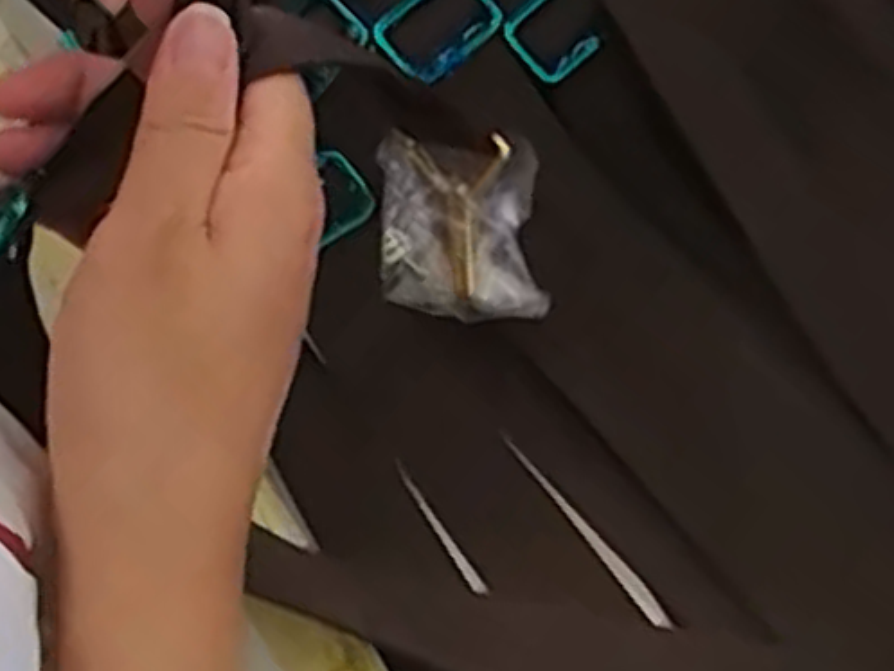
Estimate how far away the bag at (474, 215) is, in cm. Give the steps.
Endpoints: (496, 133), (496, 320)
Actual size ≈ 6.3 cm
Size in the image = 320 - 133 = 187 px
Focal length ≈ 1180 px
Depth = focal length * actual size / size in the image = 1180 * 6.3 / 187 = 39.8 cm
